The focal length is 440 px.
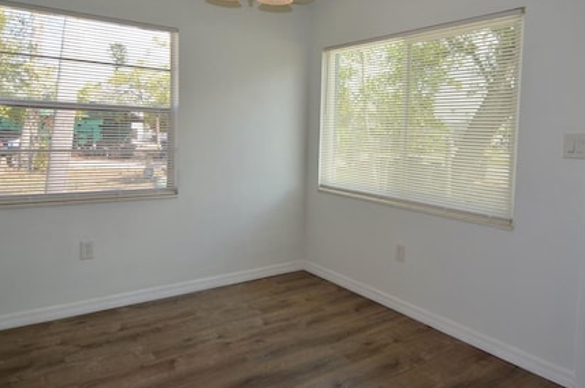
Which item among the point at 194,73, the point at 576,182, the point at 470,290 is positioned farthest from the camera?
the point at 194,73

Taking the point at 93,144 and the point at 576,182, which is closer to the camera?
the point at 576,182

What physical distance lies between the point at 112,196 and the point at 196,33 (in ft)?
4.67

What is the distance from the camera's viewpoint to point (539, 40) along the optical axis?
94.0 inches

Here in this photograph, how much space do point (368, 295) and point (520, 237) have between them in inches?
56.5

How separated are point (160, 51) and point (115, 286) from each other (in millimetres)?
1828

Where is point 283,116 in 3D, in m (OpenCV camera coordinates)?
(-0.08, -0.73, 4.08)

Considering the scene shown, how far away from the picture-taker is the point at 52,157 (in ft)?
10.2

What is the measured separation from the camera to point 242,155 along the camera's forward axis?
3.88 metres

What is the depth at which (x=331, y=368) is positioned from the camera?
263cm

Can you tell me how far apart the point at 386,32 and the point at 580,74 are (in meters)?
1.49

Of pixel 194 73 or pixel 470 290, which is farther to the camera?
pixel 194 73

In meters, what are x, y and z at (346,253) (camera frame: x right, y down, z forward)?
(0.48, 0.52, 3.89)

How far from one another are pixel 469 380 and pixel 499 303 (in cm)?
52

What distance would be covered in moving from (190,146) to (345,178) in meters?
1.36

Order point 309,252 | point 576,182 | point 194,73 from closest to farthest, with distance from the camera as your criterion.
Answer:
point 576,182 → point 194,73 → point 309,252

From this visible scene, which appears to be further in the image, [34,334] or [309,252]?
[309,252]

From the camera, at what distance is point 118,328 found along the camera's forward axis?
3.12m

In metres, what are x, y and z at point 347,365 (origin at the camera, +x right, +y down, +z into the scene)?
(0.33, 1.00, 2.65)

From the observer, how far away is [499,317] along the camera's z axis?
8.93ft

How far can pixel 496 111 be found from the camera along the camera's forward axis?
2679 mm

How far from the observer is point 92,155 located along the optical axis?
325 cm

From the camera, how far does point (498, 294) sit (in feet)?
8.92
